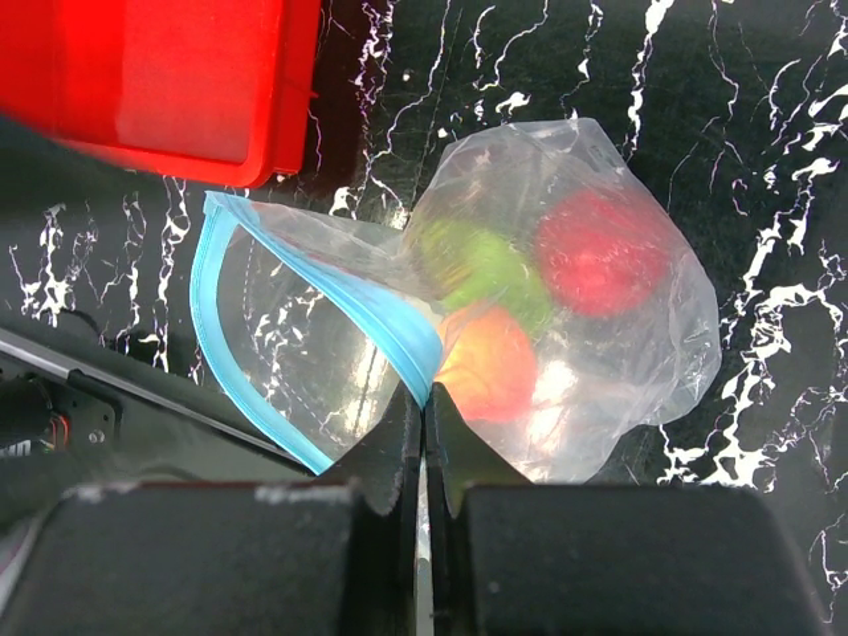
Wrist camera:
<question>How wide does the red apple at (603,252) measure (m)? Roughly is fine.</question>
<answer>0.08 m</answer>
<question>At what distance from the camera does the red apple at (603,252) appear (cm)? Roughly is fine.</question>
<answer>33 cm</answer>
